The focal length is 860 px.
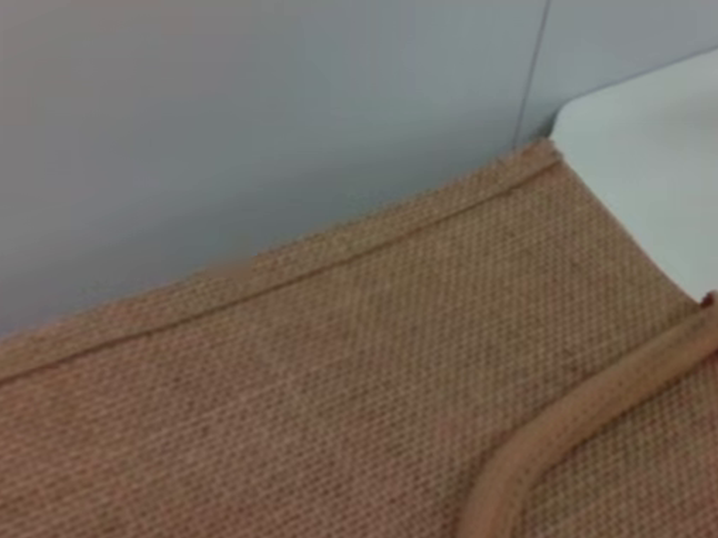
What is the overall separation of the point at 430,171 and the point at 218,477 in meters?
0.240

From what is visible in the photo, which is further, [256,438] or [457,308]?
[457,308]

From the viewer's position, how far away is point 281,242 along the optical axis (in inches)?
15.15

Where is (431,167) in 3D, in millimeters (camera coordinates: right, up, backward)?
(36, 50, -426)

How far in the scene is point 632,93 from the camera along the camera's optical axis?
18.93 inches

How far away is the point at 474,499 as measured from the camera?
0.221m

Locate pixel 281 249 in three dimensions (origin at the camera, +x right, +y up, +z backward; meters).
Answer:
(-0.025, 0.006, -0.277)

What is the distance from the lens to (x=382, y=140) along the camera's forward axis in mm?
392

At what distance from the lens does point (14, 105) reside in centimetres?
27.4

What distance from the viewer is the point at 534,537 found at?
0.224 meters

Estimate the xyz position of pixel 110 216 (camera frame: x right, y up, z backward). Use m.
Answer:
(-0.093, 0.020, -0.322)

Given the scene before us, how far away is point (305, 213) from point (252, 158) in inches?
1.84

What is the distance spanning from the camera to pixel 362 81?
0.364 m

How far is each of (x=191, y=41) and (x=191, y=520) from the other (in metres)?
0.168

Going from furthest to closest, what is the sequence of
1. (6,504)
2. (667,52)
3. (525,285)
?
(667,52) → (525,285) → (6,504)

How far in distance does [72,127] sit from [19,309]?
0.245ft

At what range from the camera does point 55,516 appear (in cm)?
20.8

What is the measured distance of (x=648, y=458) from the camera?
0.808 feet

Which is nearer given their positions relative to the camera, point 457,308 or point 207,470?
point 207,470

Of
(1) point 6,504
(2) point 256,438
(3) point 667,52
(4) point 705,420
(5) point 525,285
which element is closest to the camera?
(1) point 6,504

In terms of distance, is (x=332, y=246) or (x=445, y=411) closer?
(x=445, y=411)

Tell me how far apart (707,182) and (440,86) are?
0.437ft

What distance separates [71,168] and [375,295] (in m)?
0.118
